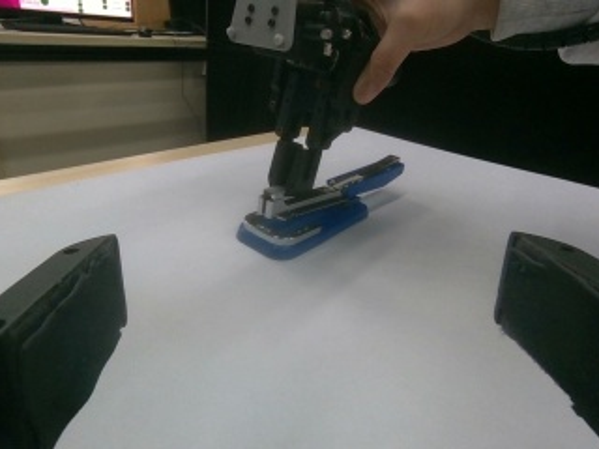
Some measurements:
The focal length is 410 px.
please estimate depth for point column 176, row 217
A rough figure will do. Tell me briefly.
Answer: Point column 176, row 217 lies at roughly 35 centimetres from the camera.
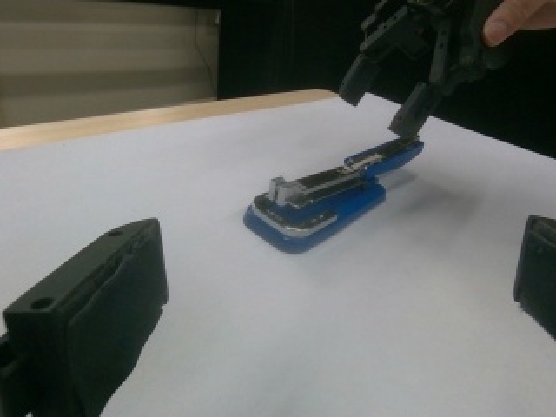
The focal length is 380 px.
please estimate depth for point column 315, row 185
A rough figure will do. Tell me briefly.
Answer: Point column 315, row 185 lies at roughly 28 centimetres from the camera.
